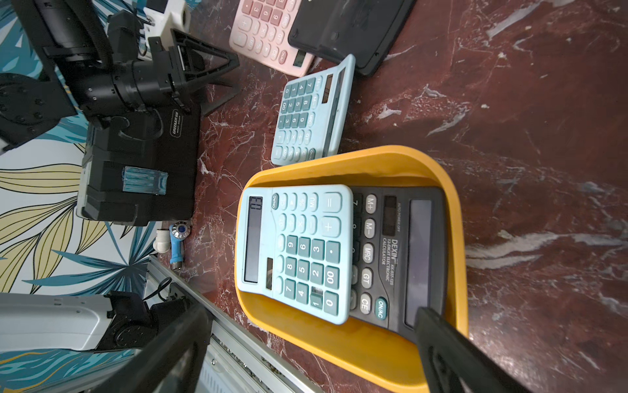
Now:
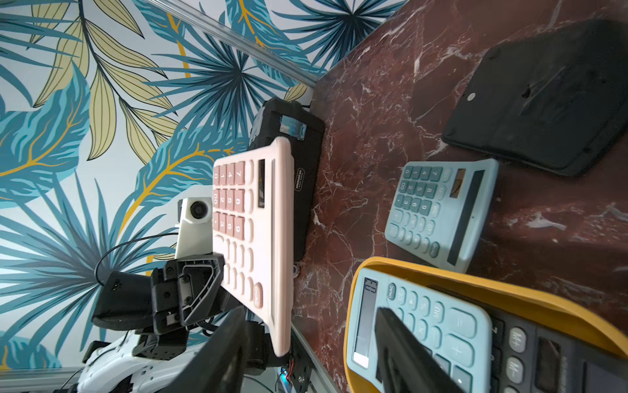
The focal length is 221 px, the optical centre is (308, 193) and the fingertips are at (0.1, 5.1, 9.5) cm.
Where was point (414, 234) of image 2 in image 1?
[296, 148]
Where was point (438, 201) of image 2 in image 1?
[313, 110]
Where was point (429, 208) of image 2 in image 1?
[306, 119]
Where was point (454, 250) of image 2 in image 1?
[326, 150]
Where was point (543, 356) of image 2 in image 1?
[387, 209]
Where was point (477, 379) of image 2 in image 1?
[343, 244]
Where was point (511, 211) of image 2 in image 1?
[367, 109]
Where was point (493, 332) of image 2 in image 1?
[354, 203]
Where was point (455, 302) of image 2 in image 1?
[325, 187]
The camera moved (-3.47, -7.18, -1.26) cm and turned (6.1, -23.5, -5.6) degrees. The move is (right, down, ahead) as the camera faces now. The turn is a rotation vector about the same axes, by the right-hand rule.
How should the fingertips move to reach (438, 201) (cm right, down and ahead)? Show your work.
In image 1: (313, 110)
Lens distortion: small, but non-square pixels can throw off triangulation
Estimated depth: about 27.7 cm
Right of the camera = (x - centre x) * depth / focal length = (438 - 308) * 27.7 / 221 = 16.3 cm
Down from the camera = (y - centre y) * depth / focal length = (201 - 193) * 27.7 / 221 = 1.0 cm
From the fingertips = (right, down, depth) - fingertips = (16.3, 1.0, 27.7) - (0.1, 5.1, 9.5) = (16.2, -4.1, 18.2) cm
Between the fingers? no
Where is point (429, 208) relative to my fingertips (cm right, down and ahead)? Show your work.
In image 1: (306, 119)
Lens distortion: small, but non-square pixels can throw off triangulation
Estimated depth: about 28.6 cm
Right of the camera = (x - centre x) * depth / focal length = (429 - 308) * 28.6 / 221 = 15.7 cm
Down from the camera = (y - centre y) * depth / focal length = (208 - 193) * 28.6 / 221 = 1.9 cm
From the fingertips = (right, down, depth) - fingertips = (15.7, 1.9, 28.6) - (0.1, 5.1, 9.5) = (15.6, -3.2, 19.1) cm
Between the fingers? no
